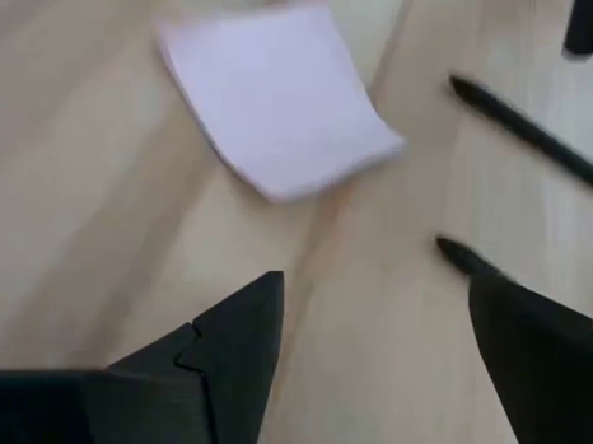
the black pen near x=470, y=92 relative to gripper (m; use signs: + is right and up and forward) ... (0.061, 0.041, 0.134)
